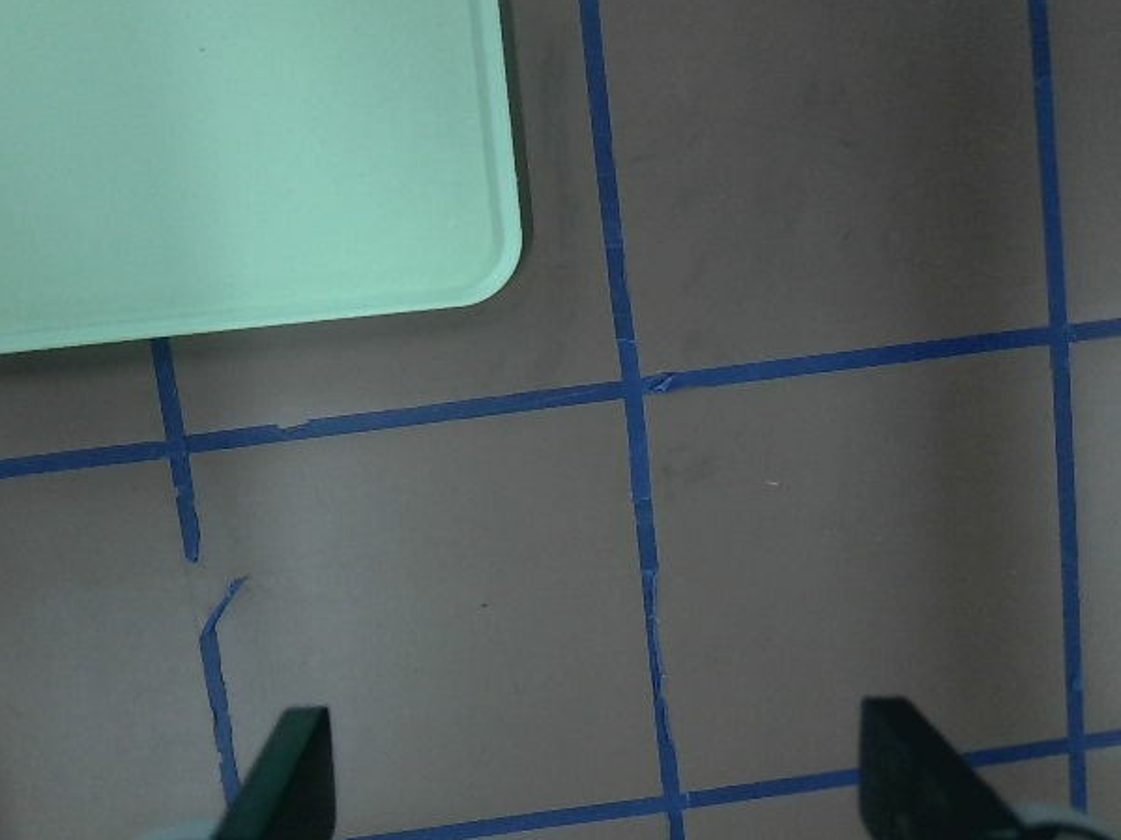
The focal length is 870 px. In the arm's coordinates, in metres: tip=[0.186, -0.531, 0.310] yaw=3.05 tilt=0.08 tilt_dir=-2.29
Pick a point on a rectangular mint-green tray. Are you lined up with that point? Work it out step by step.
Rectangular mint-green tray: pixel (204, 135)
Going straight down, the gripper lands at: (527, 493)
Gap right in the picture ≈ -0.159 m
Gap up in the picture ≈ 0.190 m
Picture right, in the arm's axes = (cos(yaw), sin(yaw)) = (cos(3.05), sin(3.05)) = (-0.996, 0.091)
Picture up, in the arm's axes = (-sin(yaw), cos(yaw)) = (-0.091, -0.996)
Move = gap right * picture right + gap up * picture up = -0.159 * (-0.996, 0.091) + 0.190 * (-0.091, -0.996) = (0.141, -0.204) m
Goal = tip + move = (0.186, -0.531) + (0.141, -0.204) = (0.327, -0.735) m
Length of the move = sqrt(0.141^2 + (-0.204)^2) = 0.248 m
Lined up (within 0.02 m)? 0.248 >= 0.02, so no
